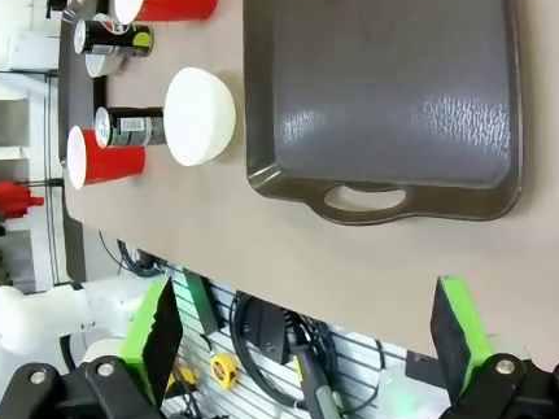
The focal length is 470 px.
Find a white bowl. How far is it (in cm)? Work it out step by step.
Location: (199, 107)
Endpoints: (199, 69), (199, 164)
Size in pixels = 164 − 69 = 95 px
True size ≈ 10.5 cm
Depth = focal length × true size / size in pixels = 470 × 10.5 / 95 = 51.9 cm
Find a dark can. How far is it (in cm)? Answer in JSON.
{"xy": [118, 126], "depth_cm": 55.3}
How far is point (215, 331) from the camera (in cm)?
84.9
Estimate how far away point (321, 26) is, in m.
0.431
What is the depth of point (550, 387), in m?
0.096
